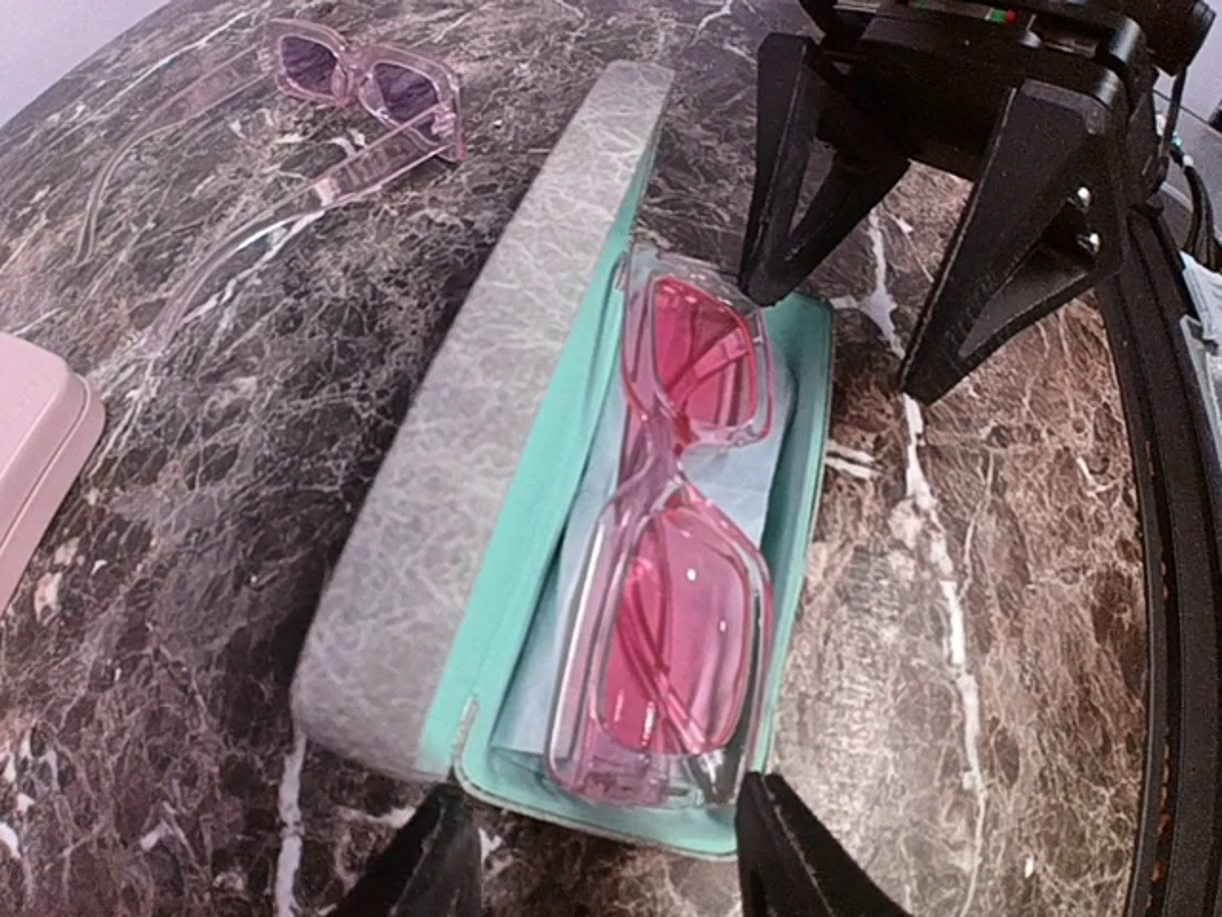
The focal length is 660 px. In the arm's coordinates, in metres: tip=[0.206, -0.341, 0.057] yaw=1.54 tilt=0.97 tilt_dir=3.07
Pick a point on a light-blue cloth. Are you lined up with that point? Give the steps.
Light-blue cloth: at (732, 476)
Where the gripper would land if lowered vertically: (602, 812)
Error right in the picture ~ 0.035 m
Error up in the picture ~ 0.083 m
Picture right, in the arm's axes = (cos(yaw), sin(yaw)) = (cos(1.54), sin(1.54)) = (0.031, 1.000)
Picture up, in the arm's axes = (-sin(yaw), cos(yaw)) = (-1.000, 0.031)
Move = error right * picture right + error up * picture up = 0.035 * (0.031, 1.000) + 0.083 * (-1.000, 0.031) = (-0.082, 0.038) m
Target = tip + move = (0.206, -0.341) + (-0.082, 0.038) = (0.124, -0.303) m
Length of the move = sqrt((-0.082)**2 + 0.038**2) = 0.090 m
Lined up (within 0.02 m)? 0.090 >= 0.02, so no
